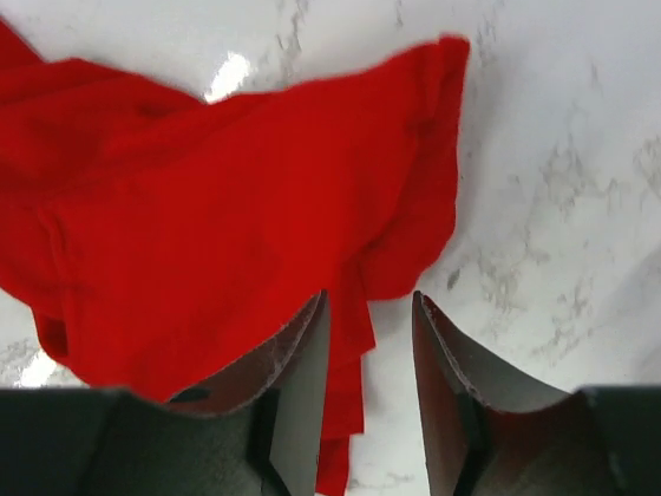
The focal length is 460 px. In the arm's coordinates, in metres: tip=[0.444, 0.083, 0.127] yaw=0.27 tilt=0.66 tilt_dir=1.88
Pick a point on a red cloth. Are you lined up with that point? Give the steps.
Red cloth: pixel (171, 223)
Going straight down, the gripper lands at: (375, 250)
Error right in the picture: about -0.104 m
Error up in the picture: about 0.013 m
Picture right, in the arm's axes = (cos(yaw), sin(yaw)) = (cos(0.27), sin(0.27)) = (0.964, 0.267)
Picture up, in the arm's axes = (-sin(yaw), cos(yaw)) = (-0.267, 0.964)
Move = error right * picture right + error up * picture up = -0.104 * (0.964, 0.267) + 0.013 * (-0.267, 0.964) = (-0.104, -0.015) m
Goal = tip + move = (0.444, 0.083) + (-0.104, -0.015) = (0.340, 0.068) m
Length of the move = sqrt((-0.104)^2 + (-0.015)^2) = 0.105 m
Lined up (within 0.02 m)? 0.105 >= 0.02, so no
